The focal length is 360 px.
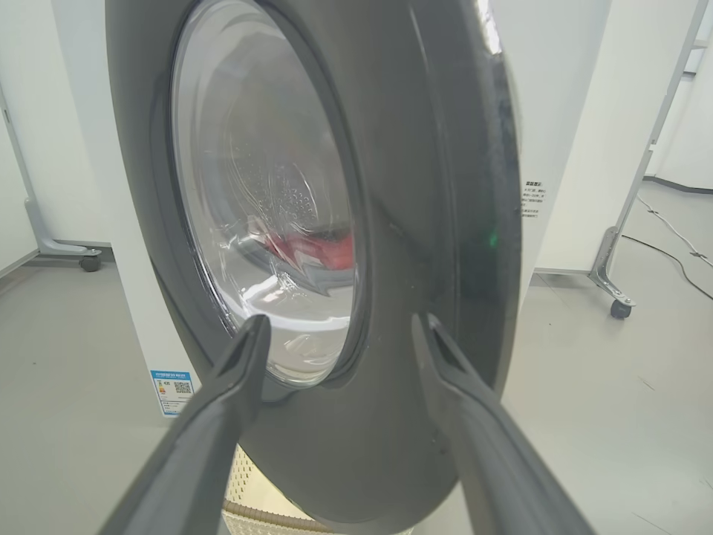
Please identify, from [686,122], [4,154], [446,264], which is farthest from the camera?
[686,122]

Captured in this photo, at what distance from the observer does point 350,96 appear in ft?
0.43

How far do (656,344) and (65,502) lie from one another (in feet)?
4.34

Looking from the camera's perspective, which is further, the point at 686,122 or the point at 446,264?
the point at 686,122

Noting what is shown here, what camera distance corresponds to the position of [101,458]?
1.810 ft

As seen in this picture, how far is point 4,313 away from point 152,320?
0.68 meters

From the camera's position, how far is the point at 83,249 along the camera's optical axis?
1069 millimetres

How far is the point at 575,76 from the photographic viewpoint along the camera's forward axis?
16.16 inches

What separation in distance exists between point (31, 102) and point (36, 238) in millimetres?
377

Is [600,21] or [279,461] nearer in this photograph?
[279,461]

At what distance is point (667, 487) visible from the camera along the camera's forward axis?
1.941 ft

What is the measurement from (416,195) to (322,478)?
0.18m

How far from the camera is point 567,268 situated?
3.840 ft

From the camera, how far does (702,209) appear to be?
2239mm

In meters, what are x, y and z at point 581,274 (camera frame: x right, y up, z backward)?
(0.718, -0.023, -1.186)

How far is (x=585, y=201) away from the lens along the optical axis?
1.07m

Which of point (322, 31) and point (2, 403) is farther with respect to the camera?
point (2, 403)

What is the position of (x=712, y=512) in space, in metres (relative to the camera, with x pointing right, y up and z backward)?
(0.569, -0.390, -0.554)

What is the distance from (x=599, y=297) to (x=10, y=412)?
1537 millimetres

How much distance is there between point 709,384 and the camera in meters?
0.84

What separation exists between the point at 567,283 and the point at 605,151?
44.1cm

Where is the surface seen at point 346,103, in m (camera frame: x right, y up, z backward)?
(-0.003, 0.059, -0.133)

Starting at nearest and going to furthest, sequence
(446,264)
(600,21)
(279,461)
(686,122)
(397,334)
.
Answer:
(446,264)
(397,334)
(279,461)
(600,21)
(686,122)
